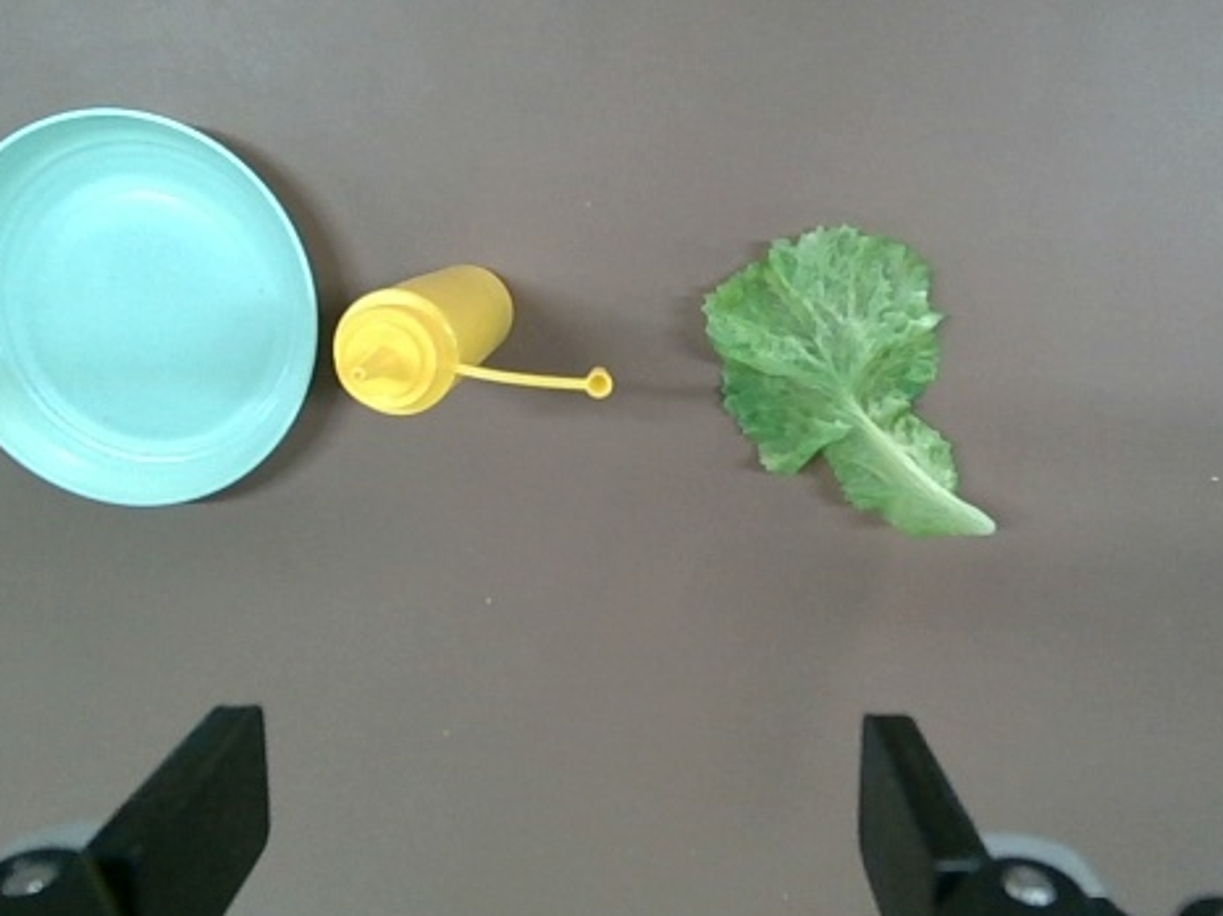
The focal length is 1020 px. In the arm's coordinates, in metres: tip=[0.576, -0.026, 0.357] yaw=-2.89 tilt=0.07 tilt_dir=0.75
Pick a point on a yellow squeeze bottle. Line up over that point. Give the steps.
Yellow squeeze bottle: pixel (413, 337)
Spot straight below the gripper: (654, 378)
Error right in the image ~ -0.082 m
Error up in the image ~ 0.040 m
Image right, in the arm's axes = (cos(yaw), sin(yaw)) = (cos(-2.89), sin(-2.89)) = (-0.969, -0.249)
Image up, in the arm's axes = (-sin(yaw), cos(yaw)) = (0.249, -0.969)
Move = error right * image right + error up * image up = -0.082 * (-0.969, -0.249) + 0.040 * (0.249, -0.969) = (0.089, -0.018) m
Target = tip + move = (0.576, -0.026) + (0.089, -0.018) = (0.665, -0.044) m
Distance to move = sqrt(0.089**2 + (-0.018)**2) = 0.091 m
Already lined up (within 0.02 m)? 0.091 >= 0.02, so no
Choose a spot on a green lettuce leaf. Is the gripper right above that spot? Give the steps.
Green lettuce leaf: pixel (822, 329)
Spot straight below the gripper: (654, 378)
Error right in the image ~ 0.083 m
Error up in the image ~ 0.026 m
Image right, in the arm's axes = (cos(yaw), sin(yaw)) = (cos(-2.89), sin(-2.89)) = (-0.969, -0.249)
Image up, in the arm's axes = (-sin(yaw), cos(yaw)) = (0.249, -0.969)
Move = error right * image right + error up * image up = 0.083 * (-0.969, -0.249) + 0.026 * (0.249, -0.969) = (-0.074, -0.046) m
Target = tip + move = (0.576, -0.026) + (-0.074, -0.046) = (0.502, -0.072) m
Distance to move = sqrt((-0.074)**2 + (-0.046)**2) = 0.087 m
Lined up (within 0.02 m)? 0.087 >= 0.02, so no
